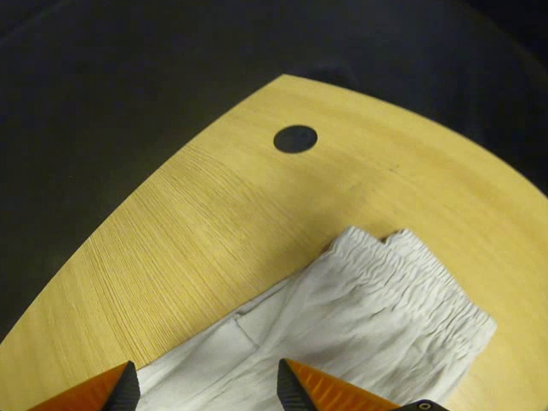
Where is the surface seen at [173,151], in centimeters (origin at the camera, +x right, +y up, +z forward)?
(-15.6, 10.3, 41.2)

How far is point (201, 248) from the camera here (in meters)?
0.285

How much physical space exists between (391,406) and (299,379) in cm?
5.1

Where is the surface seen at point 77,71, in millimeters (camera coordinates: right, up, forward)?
(-212, 201, 230)

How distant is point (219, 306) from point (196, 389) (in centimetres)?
9.2

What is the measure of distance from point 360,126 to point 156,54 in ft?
0.940

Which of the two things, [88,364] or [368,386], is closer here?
[368,386]

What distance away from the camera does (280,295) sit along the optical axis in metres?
0.212

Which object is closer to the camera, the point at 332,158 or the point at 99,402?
the point at 99,402

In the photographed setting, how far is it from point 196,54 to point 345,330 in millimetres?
422

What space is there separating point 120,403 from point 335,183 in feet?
0.935

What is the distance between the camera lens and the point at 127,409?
81 mm

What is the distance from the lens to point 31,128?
0.223 meters

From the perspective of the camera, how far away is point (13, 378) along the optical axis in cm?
21.3

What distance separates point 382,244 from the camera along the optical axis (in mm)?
217

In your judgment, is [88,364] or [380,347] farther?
[88,364]

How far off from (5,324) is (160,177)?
442 mm

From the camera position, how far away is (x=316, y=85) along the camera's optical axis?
1.442ft

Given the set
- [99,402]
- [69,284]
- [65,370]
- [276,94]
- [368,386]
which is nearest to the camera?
[99,402]

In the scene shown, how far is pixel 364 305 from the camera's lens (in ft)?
0.631

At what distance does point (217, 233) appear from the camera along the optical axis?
293 millimetres

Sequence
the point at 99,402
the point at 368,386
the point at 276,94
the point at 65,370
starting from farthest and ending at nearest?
the point at 276,94 → the point at 65,370 → the point at 368,386 → the point at 99,402

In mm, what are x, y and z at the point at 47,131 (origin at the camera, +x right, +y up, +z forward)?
(-265, 123, 242)
